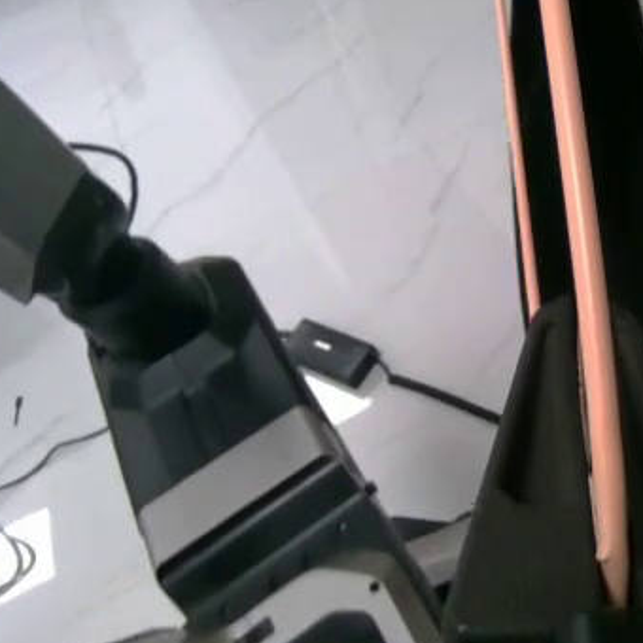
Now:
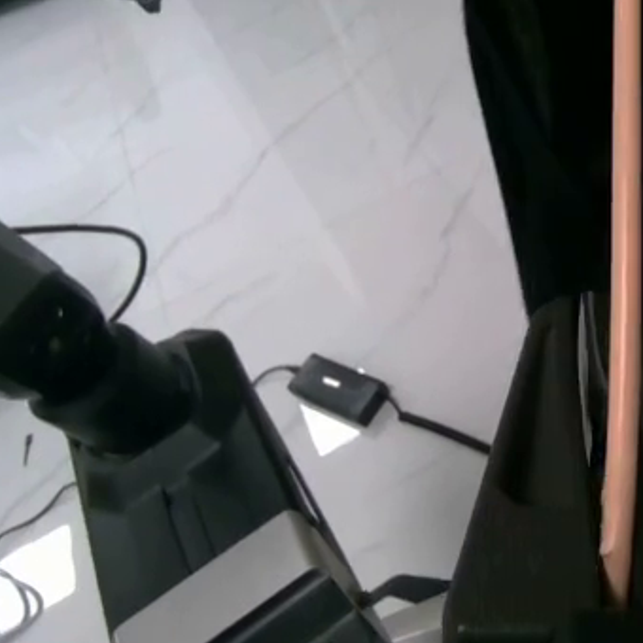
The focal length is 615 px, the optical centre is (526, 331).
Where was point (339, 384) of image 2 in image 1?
[330, 348]
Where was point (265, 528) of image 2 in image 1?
[278, 421]
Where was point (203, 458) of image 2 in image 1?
[218, 364]
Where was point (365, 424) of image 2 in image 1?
[356, 386]
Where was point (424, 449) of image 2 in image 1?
[412, 409]
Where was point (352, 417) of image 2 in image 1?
[343, 379]
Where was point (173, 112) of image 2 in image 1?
[161, 87]
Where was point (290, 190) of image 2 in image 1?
[280, 163]
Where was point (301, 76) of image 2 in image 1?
[291, 54]
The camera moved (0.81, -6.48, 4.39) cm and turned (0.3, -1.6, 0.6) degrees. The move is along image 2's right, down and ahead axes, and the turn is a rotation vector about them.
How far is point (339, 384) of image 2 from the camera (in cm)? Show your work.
Same point in image 1: (330, 348)
Lens distortion: small
Corrected for the turn = (330, 348) rotated by (-0.3, 1.6, -0.6) degrees = (349, 353)
Disparity in y = 353 − 384 = -31 px
Pixels from centre = 353 − 331 = 22 px
Depth = (focal length × move down − pixels from centre × move ahead) / disparity = (615 × (-6.48) − 22 × 4.39) / (-31) = (-3985.2 − 96.58) / (-31) = -4081.78 / (-31) = 131.7 cm
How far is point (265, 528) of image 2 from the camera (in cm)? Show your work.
Same point in image 1: (278, 421)
Lens distortion: small
Corrected for the turn = (278, 421) rotated by (-0.3, 1.6, -0.6) degrees = (299, 426)
Disparity in y = 426 − 528 = -102 px
Pixels from centre = 426 − 331 = 95 px
Depth = (focal length × move down − pixels from centre × move ahead) / disparity = (615 × (-6.48) − 95 × 4.39) / (-102) = (-3985.2 − 417.05) / (-102) = -4402.25 / (-102) = 43.2 cm
